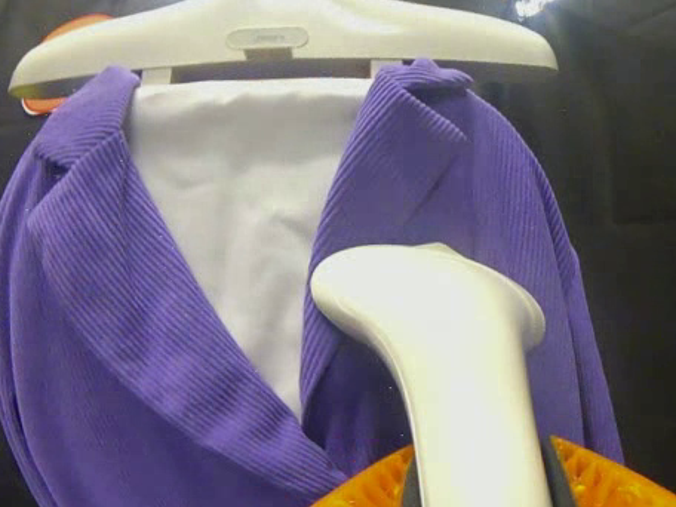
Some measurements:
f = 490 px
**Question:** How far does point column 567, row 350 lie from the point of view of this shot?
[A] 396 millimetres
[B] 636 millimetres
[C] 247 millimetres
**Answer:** C

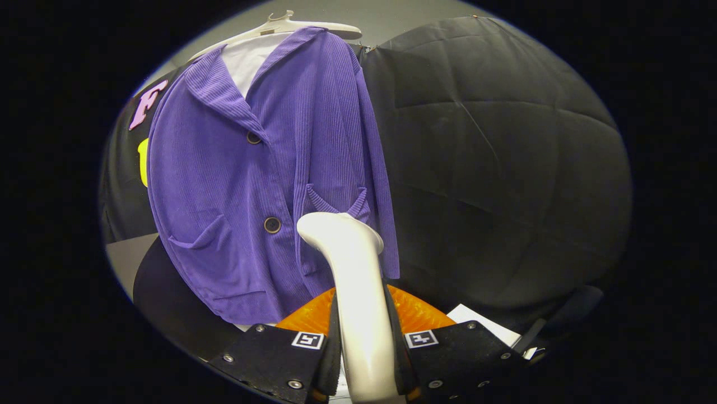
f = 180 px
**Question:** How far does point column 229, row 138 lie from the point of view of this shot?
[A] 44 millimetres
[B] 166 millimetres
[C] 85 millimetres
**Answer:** B

